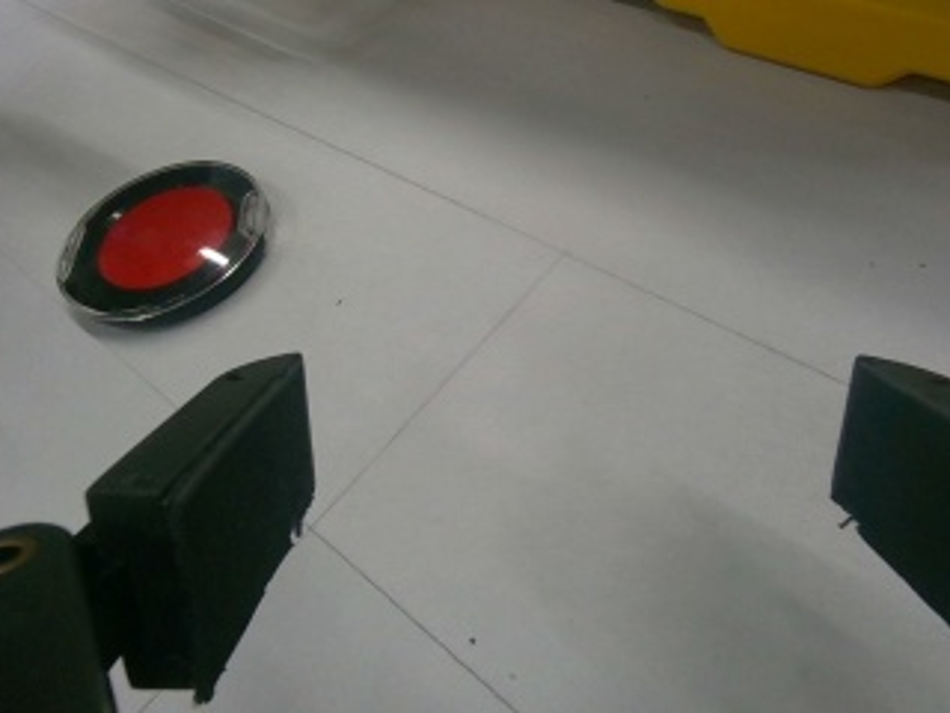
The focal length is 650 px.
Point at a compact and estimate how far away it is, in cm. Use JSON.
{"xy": [164, 245], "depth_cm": 18.7}
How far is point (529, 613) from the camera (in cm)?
12.5
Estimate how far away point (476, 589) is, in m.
0.128
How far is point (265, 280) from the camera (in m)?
0.185
